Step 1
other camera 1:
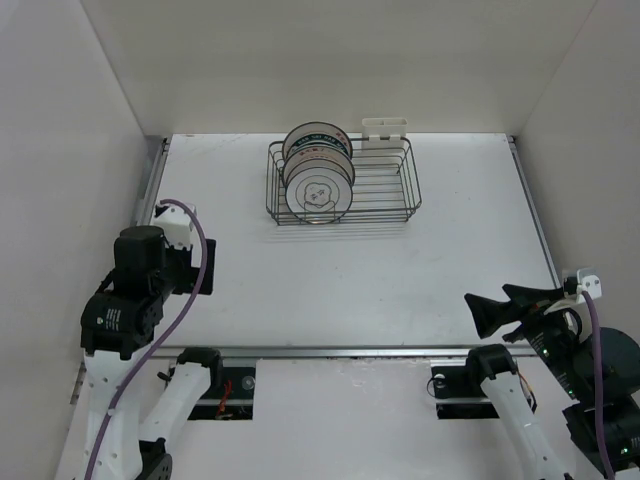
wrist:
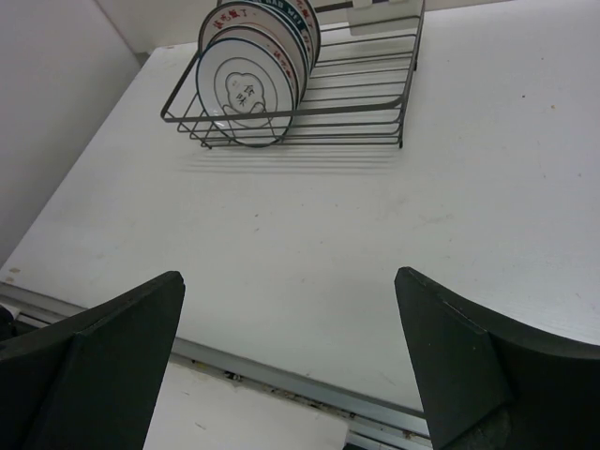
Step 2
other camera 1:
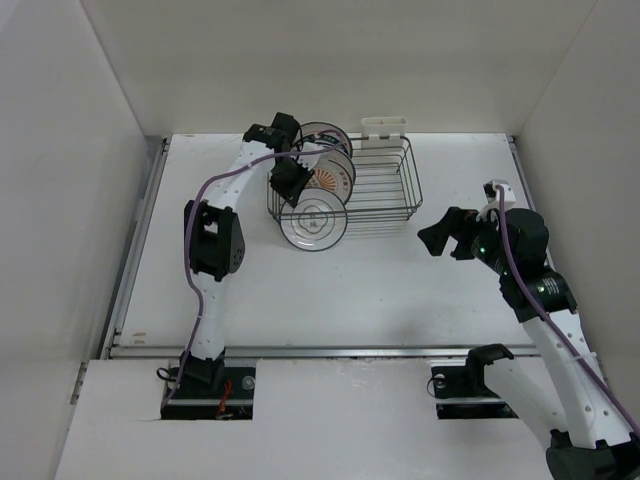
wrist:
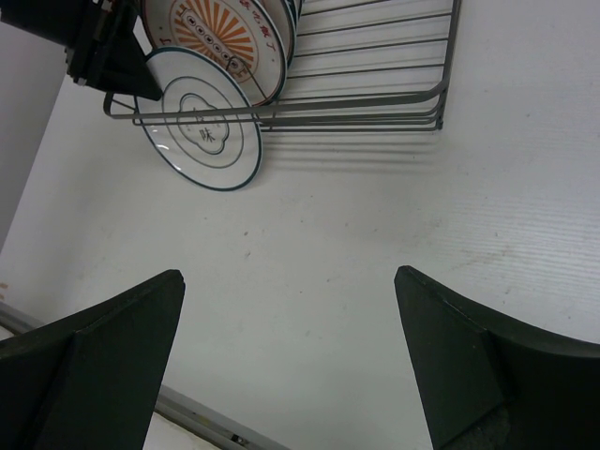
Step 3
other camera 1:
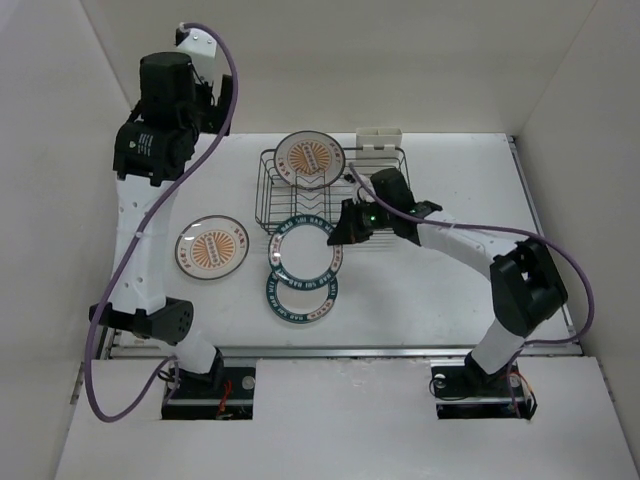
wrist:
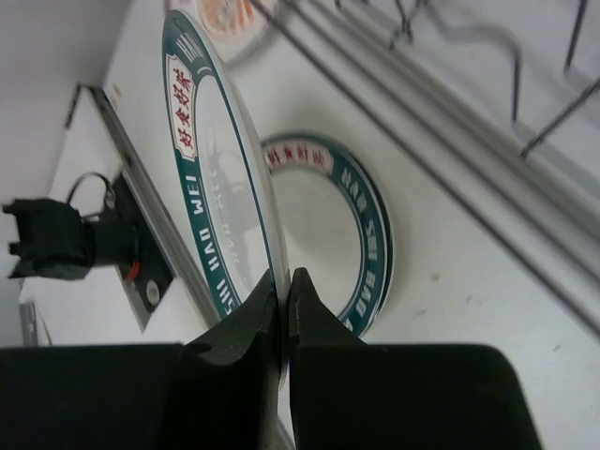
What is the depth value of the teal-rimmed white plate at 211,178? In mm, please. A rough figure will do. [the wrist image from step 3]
228 mm
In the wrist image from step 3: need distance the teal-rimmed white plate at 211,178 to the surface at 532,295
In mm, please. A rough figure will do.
200 mm
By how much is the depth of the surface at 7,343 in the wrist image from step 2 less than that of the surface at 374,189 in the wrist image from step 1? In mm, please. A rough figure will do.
457 mm
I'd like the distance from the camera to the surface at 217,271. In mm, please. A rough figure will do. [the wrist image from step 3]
249 mm
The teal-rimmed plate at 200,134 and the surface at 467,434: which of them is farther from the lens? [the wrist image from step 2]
The teal-rimmed plate at 200,134
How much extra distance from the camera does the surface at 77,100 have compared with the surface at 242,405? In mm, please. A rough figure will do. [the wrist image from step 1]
489 mm
